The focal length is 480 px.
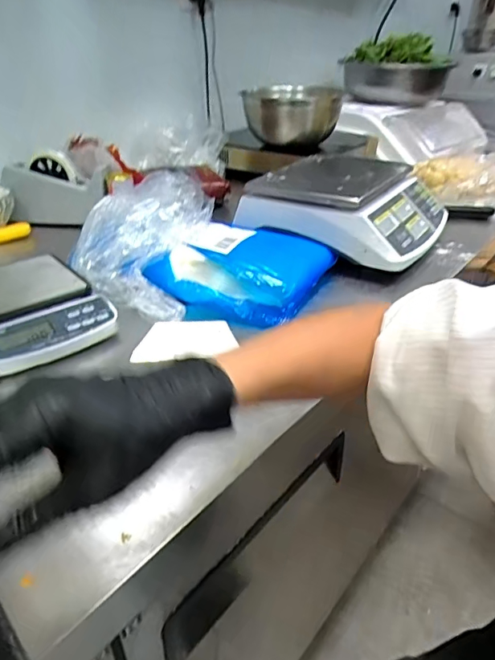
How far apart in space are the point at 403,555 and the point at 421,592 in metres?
0.093

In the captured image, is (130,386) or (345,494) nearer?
(130,386)

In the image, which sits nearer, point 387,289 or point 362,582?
point 387,289

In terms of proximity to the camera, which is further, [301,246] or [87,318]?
[301,246]

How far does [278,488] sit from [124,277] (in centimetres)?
65.6

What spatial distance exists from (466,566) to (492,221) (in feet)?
2.478

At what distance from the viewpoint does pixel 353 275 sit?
706mm

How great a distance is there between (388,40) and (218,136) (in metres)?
0.595

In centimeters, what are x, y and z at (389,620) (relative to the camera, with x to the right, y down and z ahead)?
(30.9, 63.3, 104.4)

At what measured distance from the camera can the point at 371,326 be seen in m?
0.375

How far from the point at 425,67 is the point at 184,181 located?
96.9 cm

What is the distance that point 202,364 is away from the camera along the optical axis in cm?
29.4

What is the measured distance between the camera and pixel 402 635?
1039mm

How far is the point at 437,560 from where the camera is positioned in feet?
3.578

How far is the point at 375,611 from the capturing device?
41.21 inches

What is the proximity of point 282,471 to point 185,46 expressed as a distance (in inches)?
40.77

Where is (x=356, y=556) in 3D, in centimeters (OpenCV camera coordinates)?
(24.3, 50.7, 106.9)

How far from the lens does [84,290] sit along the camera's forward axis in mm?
604

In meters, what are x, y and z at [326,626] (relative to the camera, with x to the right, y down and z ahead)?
(0.167, 0.626, 1.008)

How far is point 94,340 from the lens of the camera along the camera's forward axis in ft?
1.830

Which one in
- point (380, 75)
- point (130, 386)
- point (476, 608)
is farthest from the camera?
point (380, 75)

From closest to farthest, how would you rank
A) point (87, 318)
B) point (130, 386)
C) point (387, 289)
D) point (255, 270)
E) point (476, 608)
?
point (130, 386), point (87, 318), point (255, 270), point (387, 289), point (476, 608)

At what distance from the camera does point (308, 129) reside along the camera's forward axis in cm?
109.3
